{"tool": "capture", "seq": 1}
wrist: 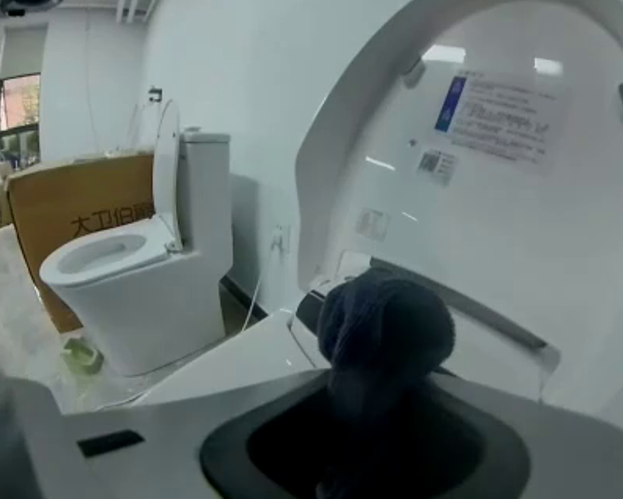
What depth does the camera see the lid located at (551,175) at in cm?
14.5 cm
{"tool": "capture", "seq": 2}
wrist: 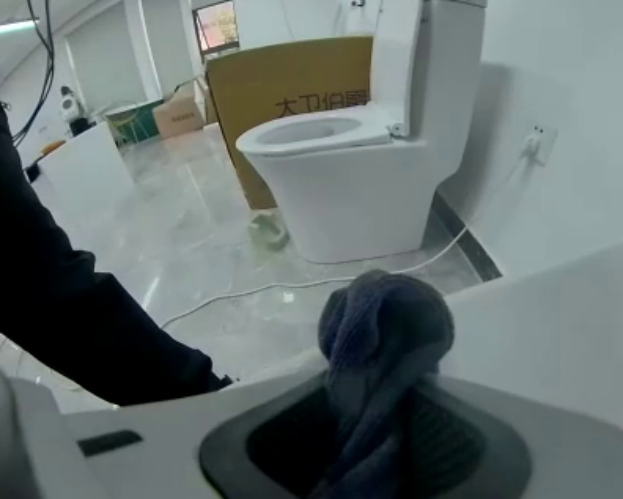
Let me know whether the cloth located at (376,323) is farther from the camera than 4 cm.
Yes
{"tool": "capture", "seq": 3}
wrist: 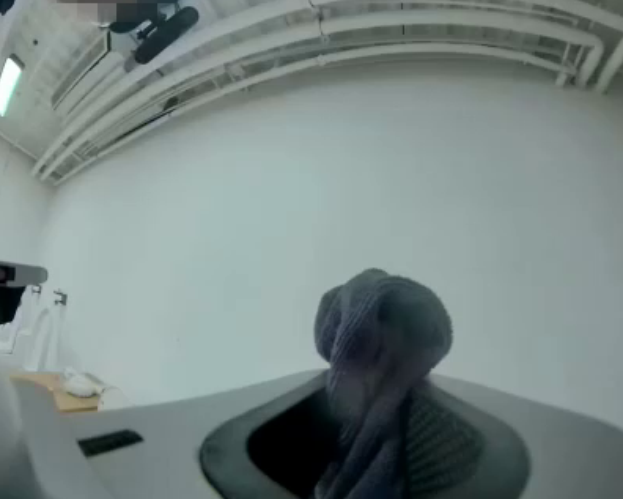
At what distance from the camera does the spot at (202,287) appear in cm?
100.5 cm
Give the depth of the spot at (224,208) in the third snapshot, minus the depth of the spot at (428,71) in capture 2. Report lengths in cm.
74.5 cm
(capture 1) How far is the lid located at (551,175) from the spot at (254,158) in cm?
73.1 cm
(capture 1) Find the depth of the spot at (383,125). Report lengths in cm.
27.6 cm
